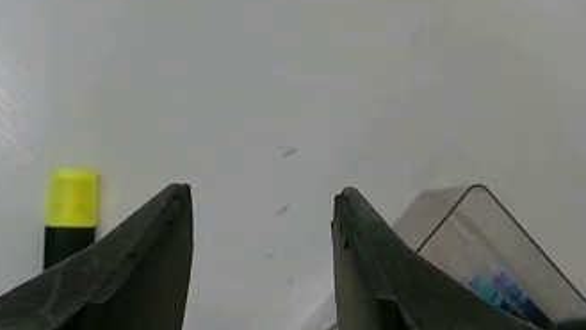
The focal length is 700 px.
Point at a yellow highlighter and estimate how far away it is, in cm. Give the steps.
Position in the image: (72, 189)
Endpoints: (47, 218), (97, 221)
Apparent span = √((97 − 47)² + (221 − 218)²) = 50 px
Real span ≈ 2.7 cm
Distance from the camera = focal length × real span ÷ apparent span = 700 × 2.7 ÷ 50 = 37.8 cm
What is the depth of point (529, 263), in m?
0.480
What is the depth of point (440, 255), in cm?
45.8
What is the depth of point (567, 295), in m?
0.483
